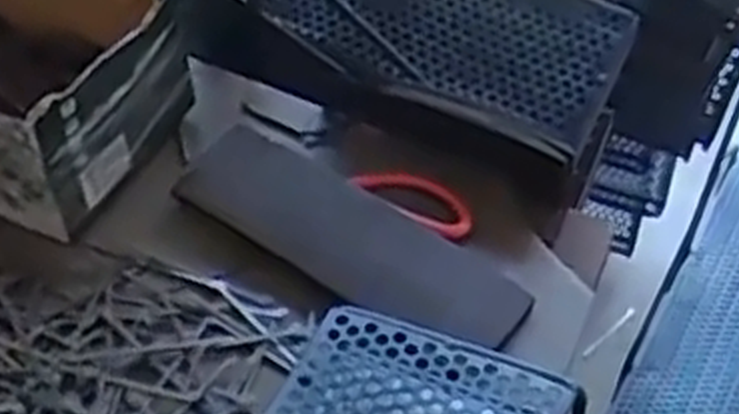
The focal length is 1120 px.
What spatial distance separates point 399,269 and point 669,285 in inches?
30.65

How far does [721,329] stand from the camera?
1330 mm

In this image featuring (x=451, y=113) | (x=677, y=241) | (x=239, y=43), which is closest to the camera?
(x=451, y=113)

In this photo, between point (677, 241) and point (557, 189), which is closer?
point (557, 189)

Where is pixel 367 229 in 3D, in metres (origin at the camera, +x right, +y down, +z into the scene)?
(-0.001, 0.015, 0.766)

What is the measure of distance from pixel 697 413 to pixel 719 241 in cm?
28.1

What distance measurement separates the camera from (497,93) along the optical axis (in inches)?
35.56

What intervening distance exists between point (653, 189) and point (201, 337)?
79.8cm

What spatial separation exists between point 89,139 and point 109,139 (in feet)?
0.073

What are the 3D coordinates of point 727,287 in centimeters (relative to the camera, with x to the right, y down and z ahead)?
(44.5, 10.0, 139.9)

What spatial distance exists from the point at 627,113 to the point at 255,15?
0.454 meters

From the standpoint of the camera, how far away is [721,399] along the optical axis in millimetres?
1273

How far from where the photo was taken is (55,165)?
72.4cm

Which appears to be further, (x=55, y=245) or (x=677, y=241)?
(x=677, y=241)

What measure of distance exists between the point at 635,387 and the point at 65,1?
75.5 cm

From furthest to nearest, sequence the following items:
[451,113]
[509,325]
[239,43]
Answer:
[239,43] > [451,113] > [509,325]

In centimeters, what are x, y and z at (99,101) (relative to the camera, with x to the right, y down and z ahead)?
(-18.2, -7.1, 75.2)

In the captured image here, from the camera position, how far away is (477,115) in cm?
80.5

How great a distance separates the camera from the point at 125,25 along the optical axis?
0.860m

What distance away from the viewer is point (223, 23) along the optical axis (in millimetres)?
890

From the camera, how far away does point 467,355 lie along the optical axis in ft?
1.996

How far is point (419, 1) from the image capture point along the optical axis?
3.091ft
